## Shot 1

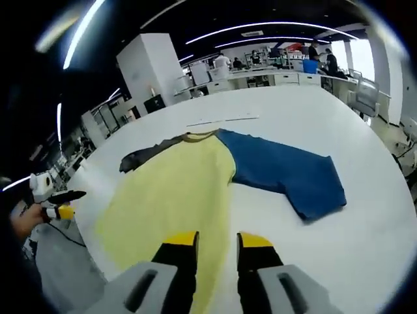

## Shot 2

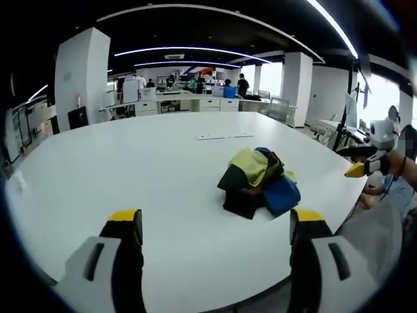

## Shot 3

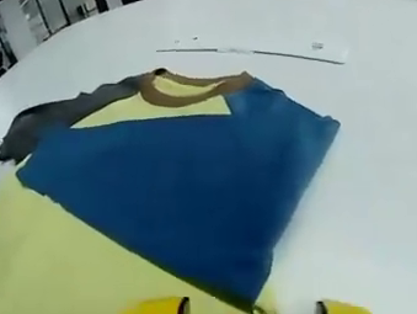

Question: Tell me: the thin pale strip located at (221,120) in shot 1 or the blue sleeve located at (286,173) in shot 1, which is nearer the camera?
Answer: the blue sleeve

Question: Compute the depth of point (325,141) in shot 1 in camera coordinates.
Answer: 0.251 meters

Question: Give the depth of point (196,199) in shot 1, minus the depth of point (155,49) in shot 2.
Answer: -3.190 meters

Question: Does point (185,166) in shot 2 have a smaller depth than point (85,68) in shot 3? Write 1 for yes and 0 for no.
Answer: 1

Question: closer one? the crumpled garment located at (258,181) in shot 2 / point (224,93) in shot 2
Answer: the crumpled garment located at (258,181) in shot 2

